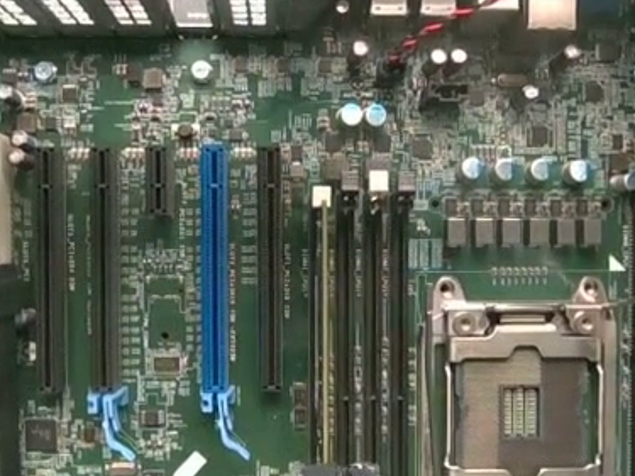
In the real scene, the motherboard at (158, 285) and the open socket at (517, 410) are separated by 15 cm, point to point.
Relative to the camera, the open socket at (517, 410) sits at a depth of 26 cm.
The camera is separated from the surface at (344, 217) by 25 cm.
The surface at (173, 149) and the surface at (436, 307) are 12 cm apart.
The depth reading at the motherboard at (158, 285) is 25 cm.
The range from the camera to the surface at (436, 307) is 26 cm.
